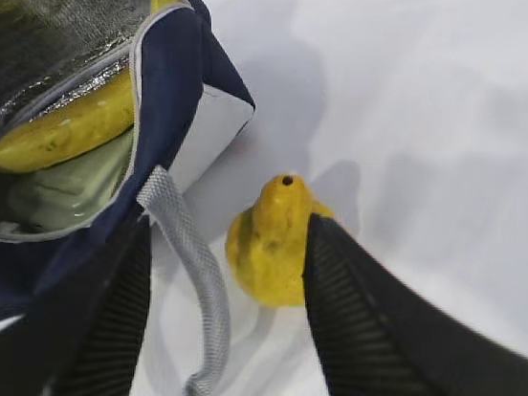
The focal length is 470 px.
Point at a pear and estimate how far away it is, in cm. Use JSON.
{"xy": [274, 243], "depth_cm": 27.0}
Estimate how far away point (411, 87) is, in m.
0.39
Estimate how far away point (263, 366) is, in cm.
28.9
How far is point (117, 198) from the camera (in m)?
0.23
